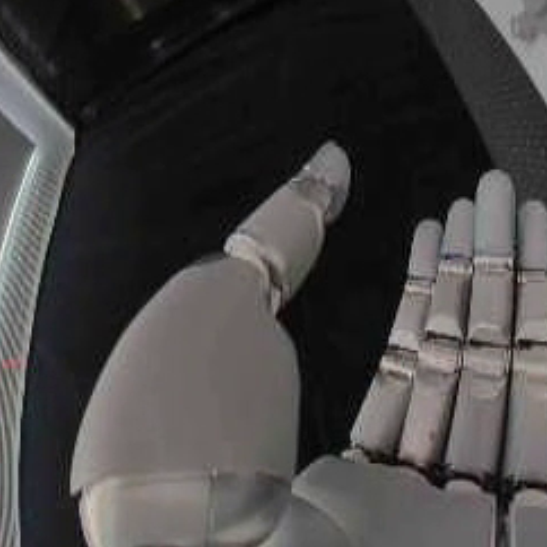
### Length of the straight line joining the spot at (313, 10) and the spot at (123, 229), in metres?
1.15 meters.

### Please tell me the depth of the spot at (193, 37) as seen from the camera. Use metres.
1.52 meters.

### how far between the spot at (68, 170) and the spot at (114, 202)
Use metres.
0.83 meters.

### Please estimate how far the spot at (252, 111) lies from the spot at (168, 10). Use metres.
0.82 meters.

### Distance of the spot at (252, 111) from camera < 0.49 meters?
No.

### Am I right that the spot at (168, 10) is closer to the camera than the spot at (68, 170), or not?
Yes.

### Tell me the distance from the viewpoint to the spot at (123, 229). Use metres.
1.25 meters.

### How far back from the lens is the spot at (313, 10), in metres?
1.23 meters.

